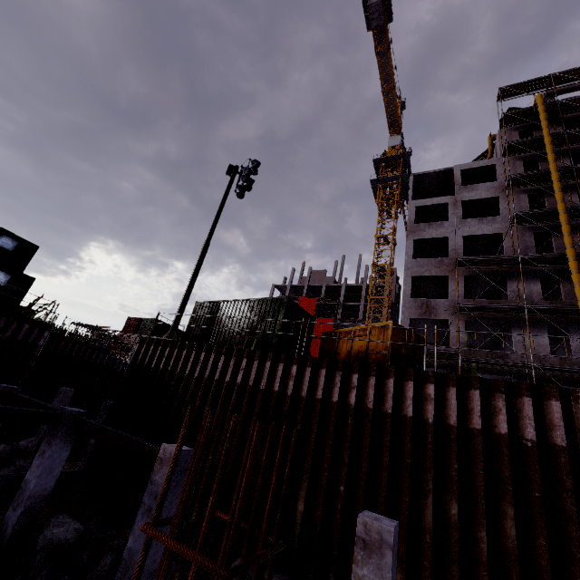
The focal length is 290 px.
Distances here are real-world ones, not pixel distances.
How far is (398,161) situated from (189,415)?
56.1 m

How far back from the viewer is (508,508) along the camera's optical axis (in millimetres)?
6016

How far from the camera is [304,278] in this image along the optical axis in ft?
217

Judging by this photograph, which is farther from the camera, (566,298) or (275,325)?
(566,298)

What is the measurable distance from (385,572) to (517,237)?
81.7 ft

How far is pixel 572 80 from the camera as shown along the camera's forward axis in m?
27.5

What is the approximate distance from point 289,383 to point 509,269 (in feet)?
72.9

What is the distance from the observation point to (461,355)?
20.0 m

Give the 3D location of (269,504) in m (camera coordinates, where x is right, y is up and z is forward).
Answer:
(-0.10, -1.08, 1.47)

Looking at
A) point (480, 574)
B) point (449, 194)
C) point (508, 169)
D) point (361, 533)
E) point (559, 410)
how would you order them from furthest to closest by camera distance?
point (449, 194), point (508, 169), point (559, 410), point (480, 574), point (361, 533)

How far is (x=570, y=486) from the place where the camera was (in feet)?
19.0

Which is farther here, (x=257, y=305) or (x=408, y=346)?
(x=257, y=305)

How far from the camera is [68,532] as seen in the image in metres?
8.09

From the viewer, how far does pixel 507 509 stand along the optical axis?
6016 millimetres

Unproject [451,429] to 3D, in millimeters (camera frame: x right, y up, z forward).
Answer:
(3913, -3365, 7016)

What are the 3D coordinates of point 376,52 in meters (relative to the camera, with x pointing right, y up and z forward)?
(12.21, 33.56, 40.91)

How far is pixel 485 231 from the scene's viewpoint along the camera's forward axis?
25.0 m

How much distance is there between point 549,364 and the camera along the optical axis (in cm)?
1917

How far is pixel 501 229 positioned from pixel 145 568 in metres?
29.9

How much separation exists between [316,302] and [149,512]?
2032 inches

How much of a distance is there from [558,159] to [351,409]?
3119 cm

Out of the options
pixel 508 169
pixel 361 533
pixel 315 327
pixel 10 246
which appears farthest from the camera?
pixel 315 327

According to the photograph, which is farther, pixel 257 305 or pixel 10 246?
pixel 10 246
